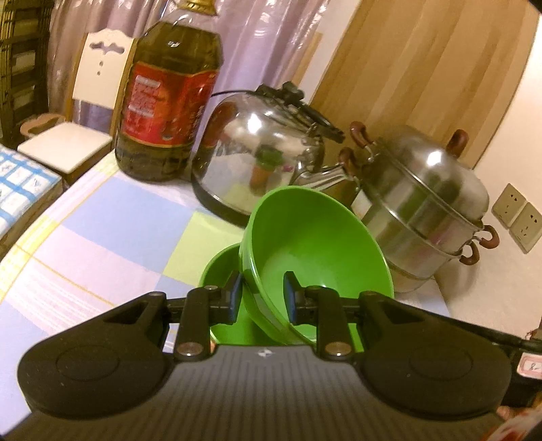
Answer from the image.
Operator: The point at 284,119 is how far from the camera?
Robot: Roughly 394 millimetres
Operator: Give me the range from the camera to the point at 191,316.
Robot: Roughly 79 millimetres
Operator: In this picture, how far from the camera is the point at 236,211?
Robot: Roughly 432 millimetres
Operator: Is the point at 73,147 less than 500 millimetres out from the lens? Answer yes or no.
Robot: No
